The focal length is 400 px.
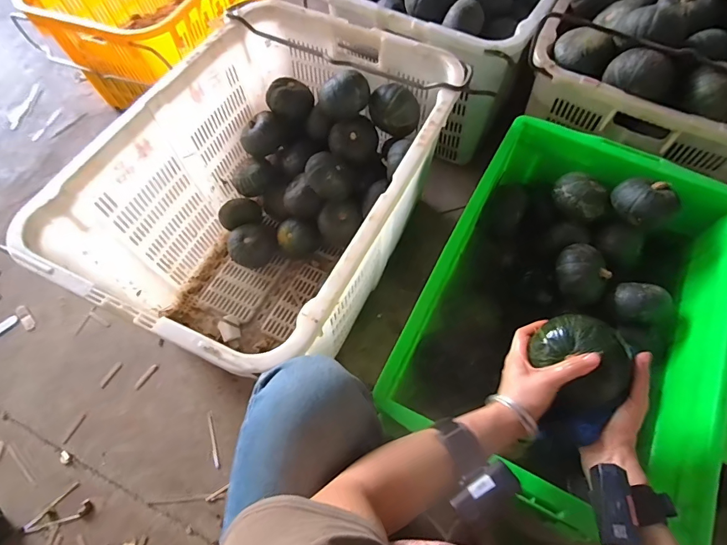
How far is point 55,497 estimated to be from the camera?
72.7cm

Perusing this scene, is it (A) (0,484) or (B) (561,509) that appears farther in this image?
(A) (0,484)

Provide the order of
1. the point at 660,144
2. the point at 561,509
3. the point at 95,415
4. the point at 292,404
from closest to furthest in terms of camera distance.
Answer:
the point at 292,404, the point at 561,509, the point at 660,144, the point at 95,415

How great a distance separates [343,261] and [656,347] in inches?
21.33

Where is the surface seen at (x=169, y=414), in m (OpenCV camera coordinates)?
(-0.378, 0.280, 0.795)

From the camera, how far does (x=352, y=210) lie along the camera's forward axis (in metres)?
0.86

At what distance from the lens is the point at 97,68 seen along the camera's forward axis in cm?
105.5

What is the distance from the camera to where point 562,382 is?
41.6 centimetres

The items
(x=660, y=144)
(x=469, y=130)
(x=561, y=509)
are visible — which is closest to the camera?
(x=561, y=509)

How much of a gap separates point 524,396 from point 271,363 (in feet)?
0.95

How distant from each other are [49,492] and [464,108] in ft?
3.63

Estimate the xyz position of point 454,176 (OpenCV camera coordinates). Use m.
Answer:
(0.241, -0.250, 1.057)

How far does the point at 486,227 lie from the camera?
0.73 m

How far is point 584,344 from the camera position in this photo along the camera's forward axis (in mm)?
431

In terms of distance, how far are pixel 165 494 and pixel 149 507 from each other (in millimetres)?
31

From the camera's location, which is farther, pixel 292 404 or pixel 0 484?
pixel 0 484

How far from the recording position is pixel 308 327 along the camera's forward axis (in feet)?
1.65

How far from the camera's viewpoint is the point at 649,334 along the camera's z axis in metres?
0.64

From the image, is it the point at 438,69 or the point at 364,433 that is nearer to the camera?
the point at 364,433

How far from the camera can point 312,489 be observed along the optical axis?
1.218 feet

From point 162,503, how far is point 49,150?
981 mm

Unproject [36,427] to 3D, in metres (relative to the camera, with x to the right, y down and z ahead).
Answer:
(-0.629, 0.302, 0.794)

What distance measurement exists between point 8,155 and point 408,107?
3.549 feet
